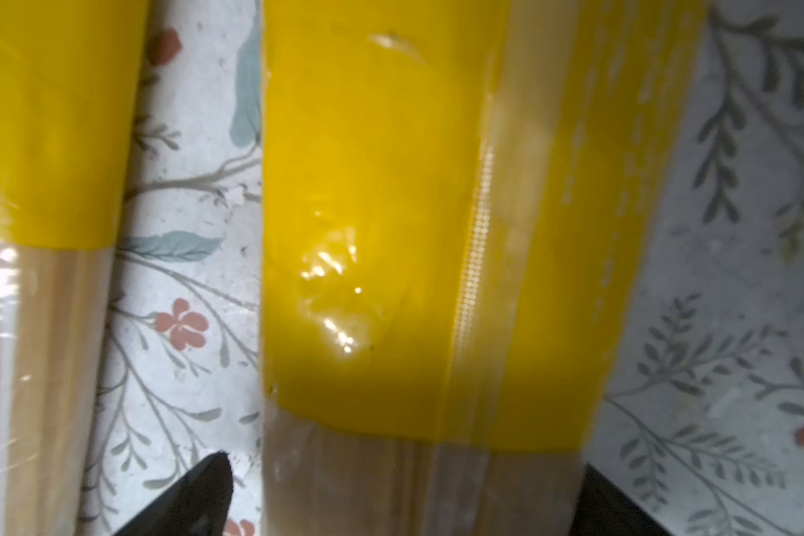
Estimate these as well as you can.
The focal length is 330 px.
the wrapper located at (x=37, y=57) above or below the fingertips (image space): above
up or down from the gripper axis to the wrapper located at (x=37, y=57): up
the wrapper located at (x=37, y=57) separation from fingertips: 12cm
